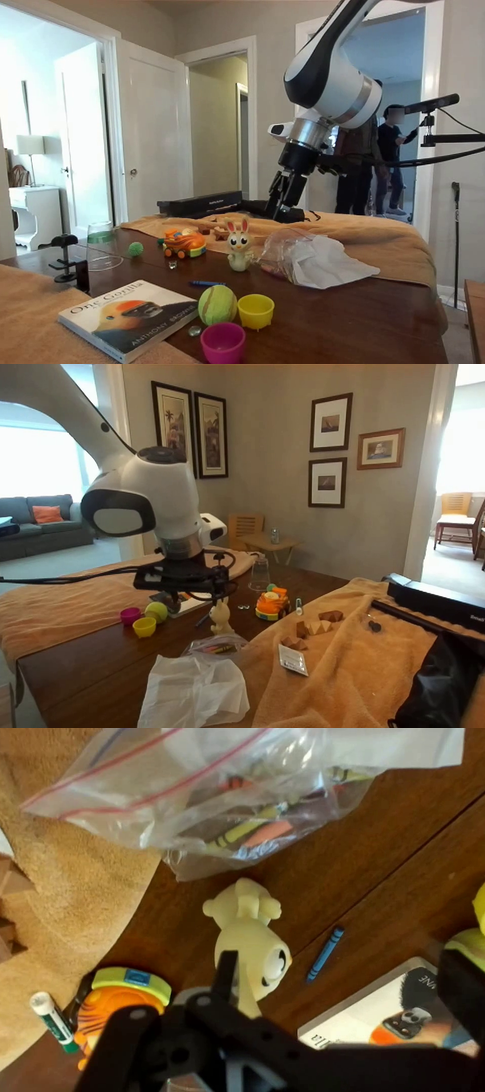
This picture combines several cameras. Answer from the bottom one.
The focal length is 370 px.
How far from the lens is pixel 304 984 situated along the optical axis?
38.2cm

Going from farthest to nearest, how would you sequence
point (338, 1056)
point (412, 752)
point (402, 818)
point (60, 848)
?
1. point (60, 848)
2. point (402, 818)
3. point (412, 752)
4. point (338, 1056)

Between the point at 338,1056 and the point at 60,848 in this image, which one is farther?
the point at 60,848

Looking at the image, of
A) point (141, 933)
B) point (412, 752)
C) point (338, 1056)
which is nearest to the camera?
point (338, 1056)

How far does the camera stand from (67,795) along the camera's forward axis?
0.194m

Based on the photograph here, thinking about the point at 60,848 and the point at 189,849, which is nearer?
the point at 189,849

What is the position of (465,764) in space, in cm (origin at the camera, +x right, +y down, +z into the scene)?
(13.8, -9.0, 22.1)

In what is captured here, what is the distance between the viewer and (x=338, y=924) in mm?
321

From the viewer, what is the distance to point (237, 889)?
0.270 metres

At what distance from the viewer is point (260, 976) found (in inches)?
8.85

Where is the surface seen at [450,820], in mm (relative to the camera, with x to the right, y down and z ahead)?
(146, -63, 250)

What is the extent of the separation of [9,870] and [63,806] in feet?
0.316

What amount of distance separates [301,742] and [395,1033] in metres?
0.349

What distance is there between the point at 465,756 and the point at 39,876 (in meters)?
0.293

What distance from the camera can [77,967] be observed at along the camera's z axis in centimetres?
36.1

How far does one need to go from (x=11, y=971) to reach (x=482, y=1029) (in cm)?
39.4

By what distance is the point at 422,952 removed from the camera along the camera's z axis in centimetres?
34.0

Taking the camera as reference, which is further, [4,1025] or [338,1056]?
[4,1025]

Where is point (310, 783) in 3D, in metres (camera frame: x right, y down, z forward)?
(0.039, -0.073, 0.212)

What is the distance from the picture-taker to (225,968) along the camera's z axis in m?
0.138

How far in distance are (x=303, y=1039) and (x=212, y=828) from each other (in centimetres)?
31.2

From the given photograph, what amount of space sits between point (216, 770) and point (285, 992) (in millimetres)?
263

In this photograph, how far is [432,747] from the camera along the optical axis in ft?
0.662
